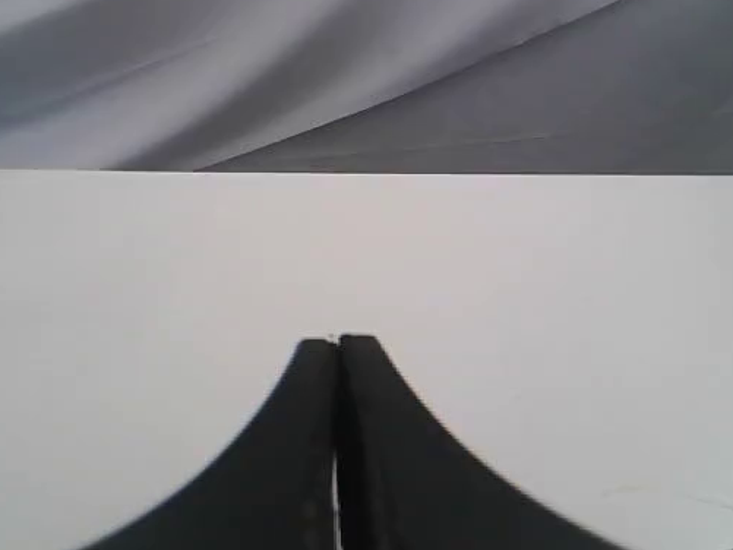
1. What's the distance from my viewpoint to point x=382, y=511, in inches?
Around 2.7 inches.
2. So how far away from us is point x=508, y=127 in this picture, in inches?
Approximately 45.9 inches.
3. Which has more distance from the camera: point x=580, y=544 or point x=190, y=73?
I think point x=190, y=73.
